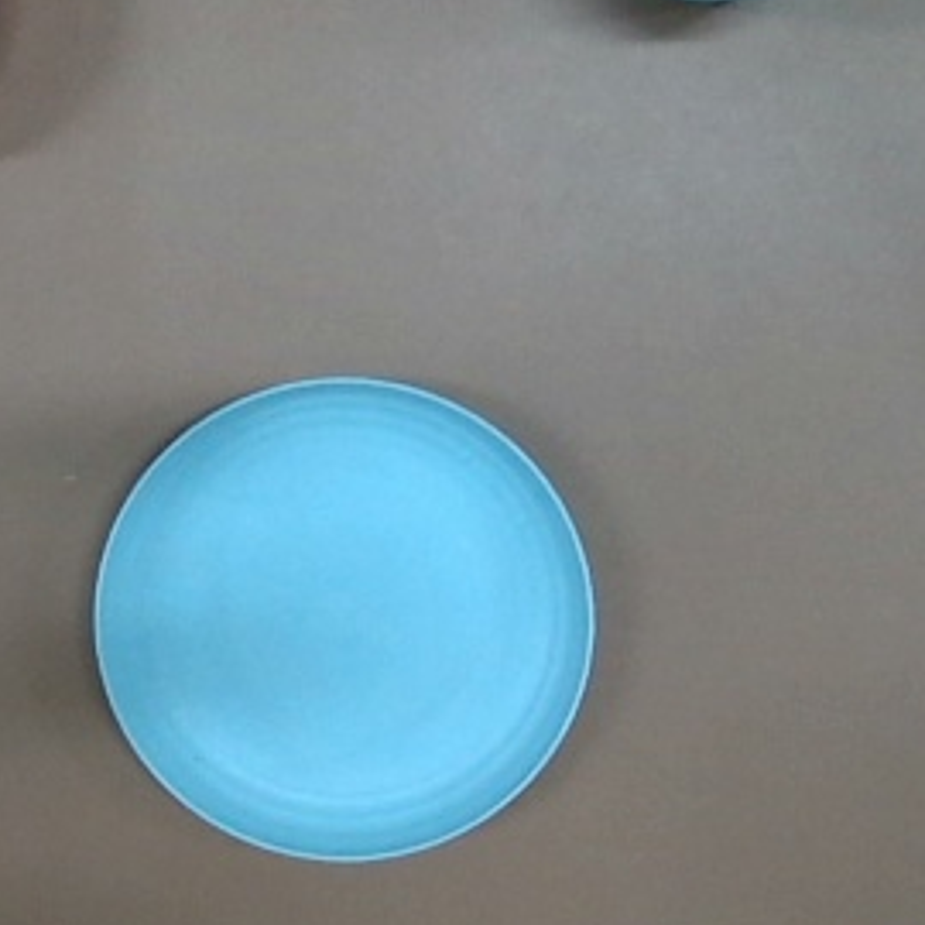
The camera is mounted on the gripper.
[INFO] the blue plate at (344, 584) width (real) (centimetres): 20
